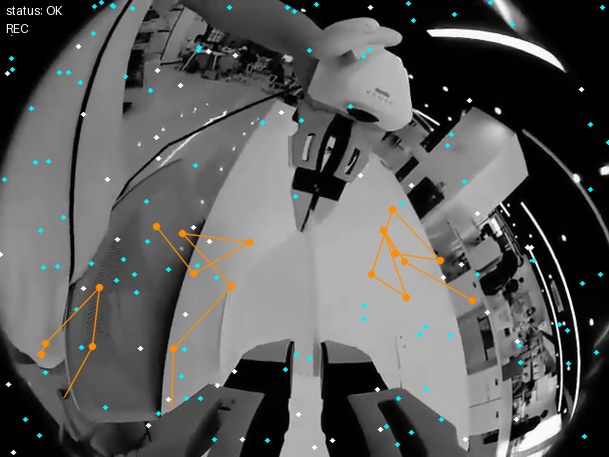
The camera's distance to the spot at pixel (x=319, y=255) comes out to 0.546 meters.
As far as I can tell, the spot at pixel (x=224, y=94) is 3.166 meters from the camera.
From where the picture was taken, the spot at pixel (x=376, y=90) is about 0.090 meters away.
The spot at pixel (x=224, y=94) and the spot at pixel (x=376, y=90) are 4.731 meters apart.
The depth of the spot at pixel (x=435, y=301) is 0.769 meters.
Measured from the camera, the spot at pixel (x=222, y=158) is 2.074 meters away.
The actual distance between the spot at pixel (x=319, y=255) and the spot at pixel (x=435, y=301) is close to 0.653 meters.
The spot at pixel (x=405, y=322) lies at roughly 0.575 meters from the camera.
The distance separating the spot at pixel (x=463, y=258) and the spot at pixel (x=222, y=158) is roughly 4.240 meters.
